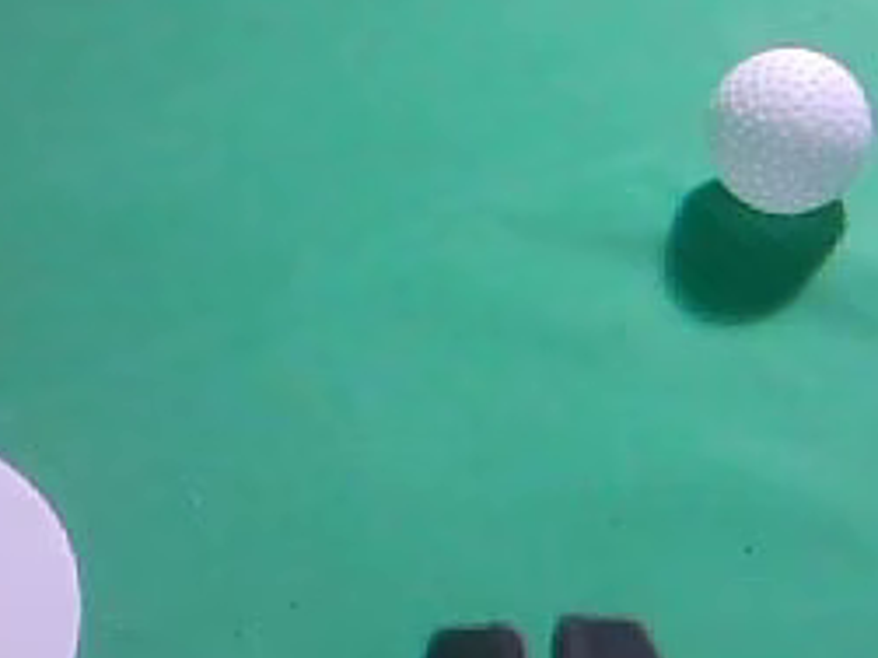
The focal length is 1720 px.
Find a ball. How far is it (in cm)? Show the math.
Position in the image: (788, 117)
Opposite edges: (711, 131), (872, 131)
Span in the image = 872 - 711 = 161 px
Actual span ~ 3.8 cm
Distance = focal length * actual span / span in the image = 1720 * 3.8 / 161 = 40.6 cm
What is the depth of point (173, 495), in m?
0.400
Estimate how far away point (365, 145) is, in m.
0.467
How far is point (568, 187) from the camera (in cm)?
44.7
